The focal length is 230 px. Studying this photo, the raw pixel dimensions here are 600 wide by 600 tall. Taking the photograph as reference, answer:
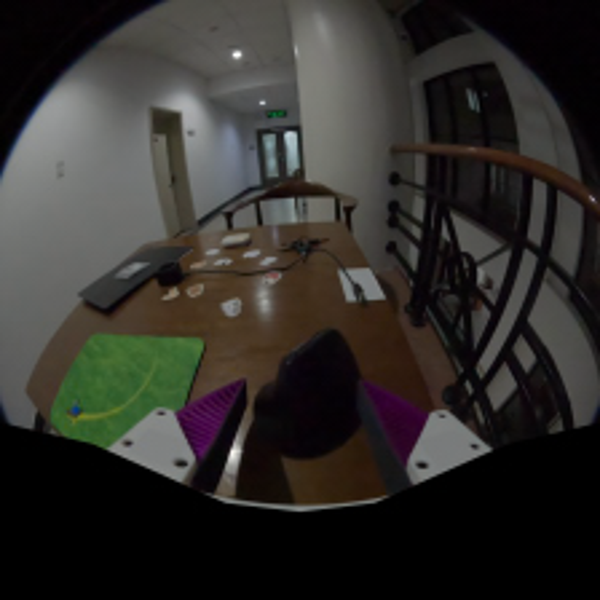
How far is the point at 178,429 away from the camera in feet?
0.270

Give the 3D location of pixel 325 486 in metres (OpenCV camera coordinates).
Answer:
(0.019, 0.143, 0.135)

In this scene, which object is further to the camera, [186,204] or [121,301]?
[186,204]

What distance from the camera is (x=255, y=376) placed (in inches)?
9.25

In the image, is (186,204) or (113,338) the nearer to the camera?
(113,338)

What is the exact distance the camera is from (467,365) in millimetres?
638

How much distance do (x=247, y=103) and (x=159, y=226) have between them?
386.8 centimetres

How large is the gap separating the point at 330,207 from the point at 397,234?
0.507 metres

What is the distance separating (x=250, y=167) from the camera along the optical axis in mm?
5792

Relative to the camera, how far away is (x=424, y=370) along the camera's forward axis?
890 mm

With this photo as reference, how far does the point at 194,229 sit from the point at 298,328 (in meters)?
3.684

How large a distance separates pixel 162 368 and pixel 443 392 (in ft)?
3.121

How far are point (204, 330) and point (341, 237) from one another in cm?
40.5

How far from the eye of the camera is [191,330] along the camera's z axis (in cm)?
30.1

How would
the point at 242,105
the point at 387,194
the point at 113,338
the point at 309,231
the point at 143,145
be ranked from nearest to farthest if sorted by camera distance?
the point at 113,338 < the point at 309,231 < the point at 387,194 < the point at 143,145 < the point at 242,105

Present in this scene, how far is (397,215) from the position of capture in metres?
1.367

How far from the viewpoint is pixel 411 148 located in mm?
868

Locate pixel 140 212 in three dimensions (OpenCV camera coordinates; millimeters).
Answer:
(-1777, -959, 2019)

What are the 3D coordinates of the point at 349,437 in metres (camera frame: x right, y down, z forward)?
(0.042, 0.118, 0.171)

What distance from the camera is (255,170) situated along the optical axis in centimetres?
585.1

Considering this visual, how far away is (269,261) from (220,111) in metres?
5.194

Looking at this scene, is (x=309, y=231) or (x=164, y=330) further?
(x=309, y=231)

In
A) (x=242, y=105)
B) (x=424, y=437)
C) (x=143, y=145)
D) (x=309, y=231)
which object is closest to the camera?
(x=424, y=437)
